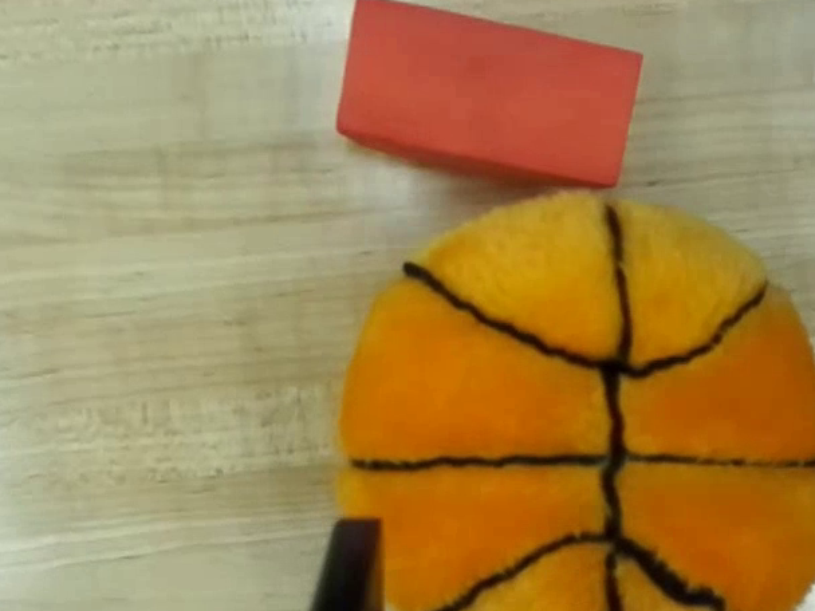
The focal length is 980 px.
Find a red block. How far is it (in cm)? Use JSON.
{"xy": [475, 94], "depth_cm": 27.0}
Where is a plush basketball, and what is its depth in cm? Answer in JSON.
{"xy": [587, 422], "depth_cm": 22.3}
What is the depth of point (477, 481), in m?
0.230
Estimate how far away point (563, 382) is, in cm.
22.4
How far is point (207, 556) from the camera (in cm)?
33.5
